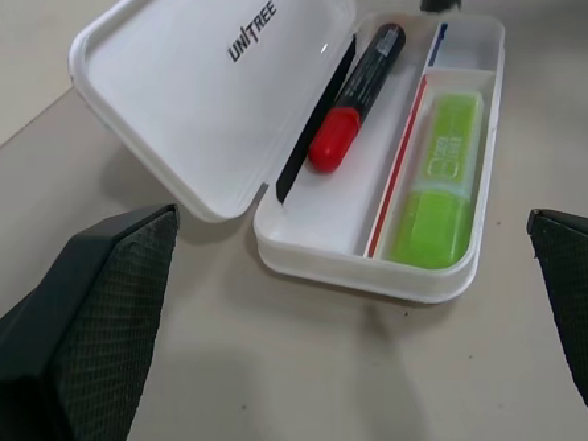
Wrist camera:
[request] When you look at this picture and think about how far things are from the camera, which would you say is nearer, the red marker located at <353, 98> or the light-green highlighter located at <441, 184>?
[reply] light-green highlighter
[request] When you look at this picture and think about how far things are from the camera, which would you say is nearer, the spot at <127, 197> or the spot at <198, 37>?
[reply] spot at <198, 37>
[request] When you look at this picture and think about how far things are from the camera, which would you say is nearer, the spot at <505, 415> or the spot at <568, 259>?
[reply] spot at <568, 259>
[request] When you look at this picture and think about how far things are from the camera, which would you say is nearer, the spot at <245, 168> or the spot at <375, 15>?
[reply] spot at <245, 168>
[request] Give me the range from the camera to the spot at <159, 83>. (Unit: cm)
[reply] 19.6
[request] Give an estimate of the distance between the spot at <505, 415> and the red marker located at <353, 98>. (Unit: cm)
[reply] 15.8
